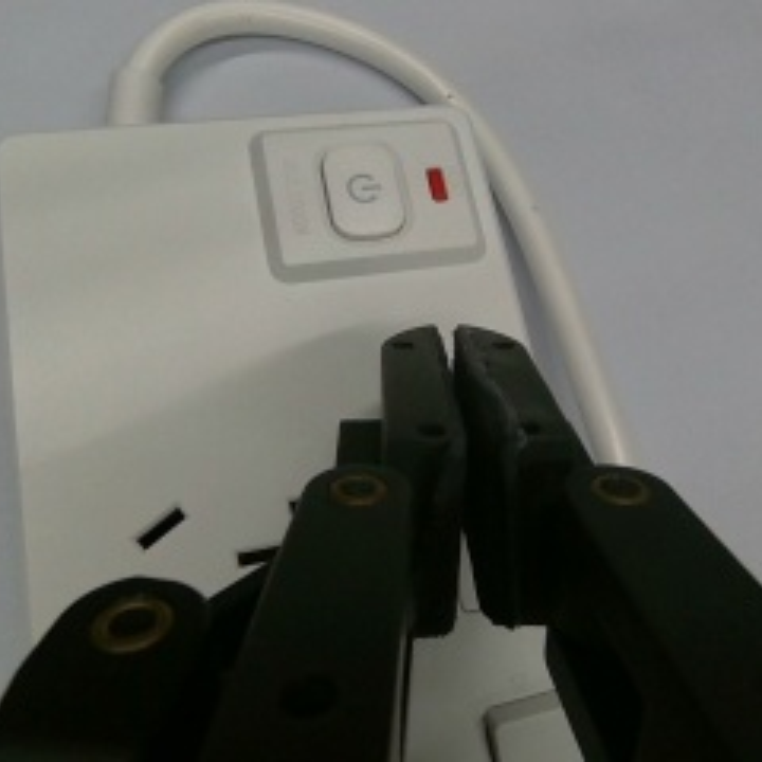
Input: To grasp the power button, what opening width is needed, in centimeters?
Output: 1.3
Input: Work out how far the red indicator @ <436, 169> is from the power button @ <360, 176>. Report lengths in centimeters.
Output: 1.4
